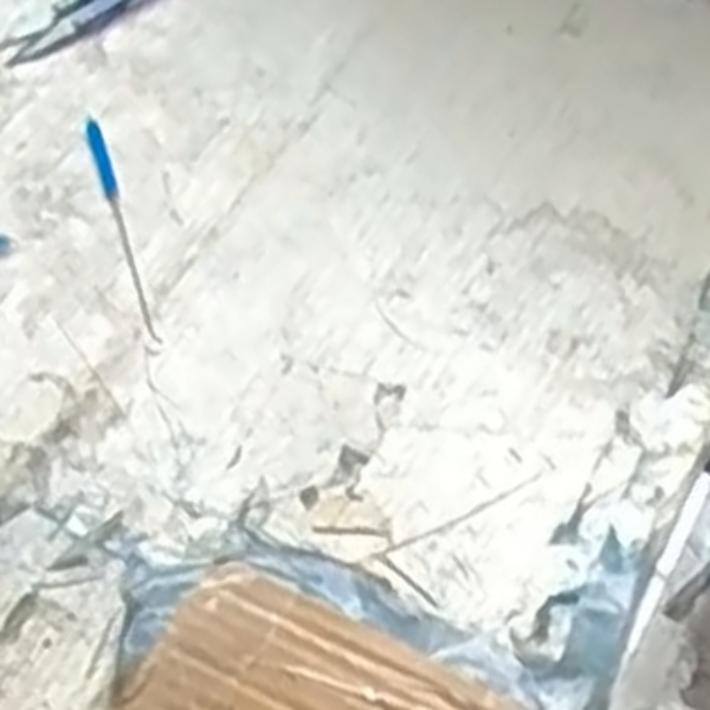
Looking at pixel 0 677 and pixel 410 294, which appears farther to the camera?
pixel 410 294

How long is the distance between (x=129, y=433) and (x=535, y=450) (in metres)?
0.145

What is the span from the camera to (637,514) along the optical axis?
48.2 centimetres

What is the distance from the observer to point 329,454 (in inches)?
19.53

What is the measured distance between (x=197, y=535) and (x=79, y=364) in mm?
88

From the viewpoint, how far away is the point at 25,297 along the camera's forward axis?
54.2 centimetres

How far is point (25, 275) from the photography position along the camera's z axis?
55.1 centimetres

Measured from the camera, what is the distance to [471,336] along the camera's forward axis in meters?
0.532

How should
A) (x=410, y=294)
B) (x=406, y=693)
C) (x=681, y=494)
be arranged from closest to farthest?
1. (x=406, y=693)
2. (x=681, y=494)
3. (x=410, y=294)

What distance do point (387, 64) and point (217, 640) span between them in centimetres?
29.6

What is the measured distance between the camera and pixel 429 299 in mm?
546

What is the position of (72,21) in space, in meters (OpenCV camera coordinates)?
(-0.131, -0.155, 0.651)

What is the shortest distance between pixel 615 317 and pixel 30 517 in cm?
23.0

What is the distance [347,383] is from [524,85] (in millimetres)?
185

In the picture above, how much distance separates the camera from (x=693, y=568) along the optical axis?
457 mm

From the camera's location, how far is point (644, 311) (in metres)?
0.541

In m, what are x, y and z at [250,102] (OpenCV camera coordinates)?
(-0.046, -0.110, 0.614)

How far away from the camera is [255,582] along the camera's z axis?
45.7cm

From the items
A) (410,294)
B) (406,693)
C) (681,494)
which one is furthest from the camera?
(410,294)

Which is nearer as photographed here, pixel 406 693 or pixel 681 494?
pixel 406 693

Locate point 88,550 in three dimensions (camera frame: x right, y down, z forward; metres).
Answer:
(-0.091, 0.067, 0.472)
